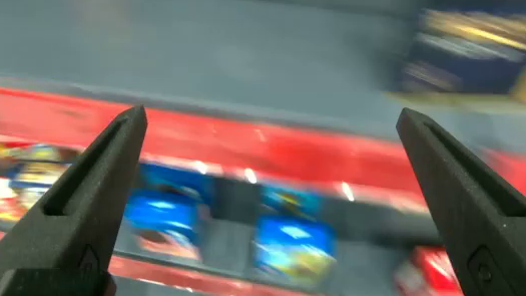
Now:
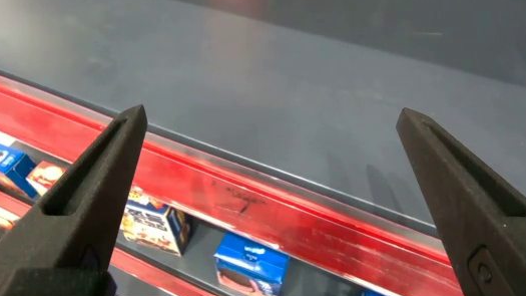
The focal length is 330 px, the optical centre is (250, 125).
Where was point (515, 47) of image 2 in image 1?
out of view
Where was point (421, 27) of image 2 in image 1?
out of view
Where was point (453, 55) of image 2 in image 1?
out of view
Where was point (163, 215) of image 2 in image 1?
hidden
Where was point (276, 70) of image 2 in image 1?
[111, 19]
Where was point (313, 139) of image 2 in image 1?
[134, 61]
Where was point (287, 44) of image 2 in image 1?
out of view
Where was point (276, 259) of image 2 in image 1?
[183, 208]
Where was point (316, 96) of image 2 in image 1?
[142, 32]
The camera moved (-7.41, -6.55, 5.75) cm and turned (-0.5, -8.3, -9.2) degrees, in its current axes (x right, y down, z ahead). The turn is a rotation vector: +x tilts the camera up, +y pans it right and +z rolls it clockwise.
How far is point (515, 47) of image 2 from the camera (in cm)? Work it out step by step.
Same point in image 1: out of view, so can't triangulate
Depth by eye ≈ 23.3 cm
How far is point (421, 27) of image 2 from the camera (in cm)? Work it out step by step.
Same point in image 1: out of view, so can't triangulate
Depth by eye ≈ 24.8 cm
